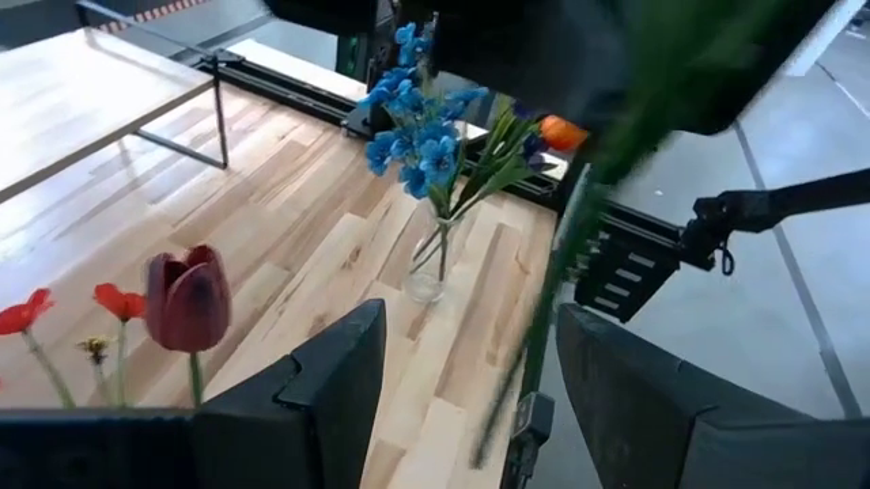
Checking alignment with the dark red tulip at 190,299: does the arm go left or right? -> left
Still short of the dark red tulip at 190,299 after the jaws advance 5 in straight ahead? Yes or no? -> no
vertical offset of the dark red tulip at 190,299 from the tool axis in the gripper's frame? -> down: 1.1 in
